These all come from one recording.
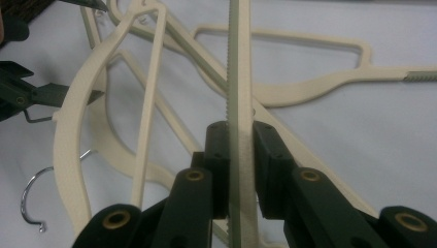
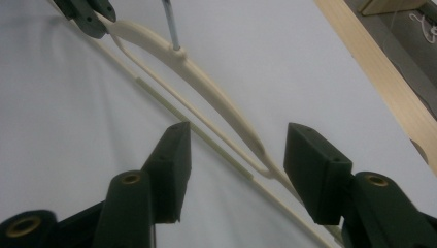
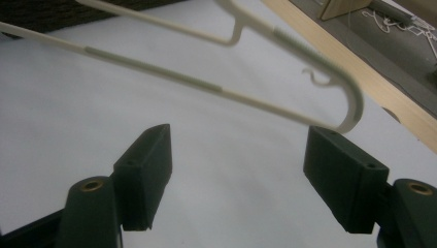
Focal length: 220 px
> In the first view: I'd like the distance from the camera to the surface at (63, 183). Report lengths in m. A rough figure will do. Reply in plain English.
Close to 0.10 m.
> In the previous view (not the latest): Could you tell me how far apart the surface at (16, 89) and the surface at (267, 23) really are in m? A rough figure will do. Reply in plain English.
Approximately 0.30 m.
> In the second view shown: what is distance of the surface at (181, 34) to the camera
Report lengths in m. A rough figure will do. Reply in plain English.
Looks like 0.28 m.
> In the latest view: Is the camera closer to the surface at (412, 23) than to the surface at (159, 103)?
no
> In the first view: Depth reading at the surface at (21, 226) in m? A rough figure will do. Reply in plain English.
0.19 m.
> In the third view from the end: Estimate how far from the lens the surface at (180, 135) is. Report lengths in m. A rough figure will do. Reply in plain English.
Estimated at 0.18 m.
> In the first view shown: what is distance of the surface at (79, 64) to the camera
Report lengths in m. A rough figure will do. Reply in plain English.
Roughly 0.24 m from the viewpoint.
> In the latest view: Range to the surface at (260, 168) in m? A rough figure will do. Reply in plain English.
I'd say 0.26 m.
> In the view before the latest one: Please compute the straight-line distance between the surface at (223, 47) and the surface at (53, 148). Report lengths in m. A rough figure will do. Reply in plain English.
My estimate is 0.21 m.
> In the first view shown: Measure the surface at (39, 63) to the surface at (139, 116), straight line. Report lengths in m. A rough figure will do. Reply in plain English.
That's roughly 0.16 m.
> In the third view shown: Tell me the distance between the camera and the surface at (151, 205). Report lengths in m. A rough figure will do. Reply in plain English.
Estimated at 0.08 m.
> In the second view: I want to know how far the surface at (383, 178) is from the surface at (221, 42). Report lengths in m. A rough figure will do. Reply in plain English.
Roughly 0.25 m in a straight line.
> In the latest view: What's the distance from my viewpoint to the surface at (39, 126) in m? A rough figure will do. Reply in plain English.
Roughly 0.26 m.
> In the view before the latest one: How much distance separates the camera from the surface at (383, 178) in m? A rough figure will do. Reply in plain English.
0.07 m from the camera.
